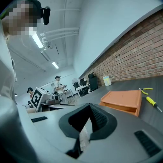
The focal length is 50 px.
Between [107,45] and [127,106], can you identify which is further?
[107,45]

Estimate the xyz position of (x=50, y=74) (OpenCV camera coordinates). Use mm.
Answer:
(-2893, -621, 4238)

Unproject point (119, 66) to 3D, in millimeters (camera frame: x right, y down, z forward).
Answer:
(687, -271, 703)

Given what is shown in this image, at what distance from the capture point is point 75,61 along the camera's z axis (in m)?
3.112

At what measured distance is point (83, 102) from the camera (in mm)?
580

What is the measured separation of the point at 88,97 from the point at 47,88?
15.806 ft

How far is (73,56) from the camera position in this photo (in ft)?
10.604

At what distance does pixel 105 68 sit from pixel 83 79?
133.4 cm

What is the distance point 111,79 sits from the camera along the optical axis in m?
1.005

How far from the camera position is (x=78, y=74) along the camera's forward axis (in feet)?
12.154

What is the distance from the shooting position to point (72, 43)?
2061 mm

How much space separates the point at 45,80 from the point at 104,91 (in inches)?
199.16

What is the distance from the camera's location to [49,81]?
416.2 centimetres

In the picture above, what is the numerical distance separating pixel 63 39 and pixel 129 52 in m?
2.571

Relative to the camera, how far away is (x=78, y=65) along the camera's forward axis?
111.78 inches

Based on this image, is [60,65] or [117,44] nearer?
[117,44]

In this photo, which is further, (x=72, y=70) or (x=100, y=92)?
(x=72, y=70)

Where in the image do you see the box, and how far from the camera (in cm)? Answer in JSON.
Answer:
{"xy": [122, 98], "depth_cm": 20.2}
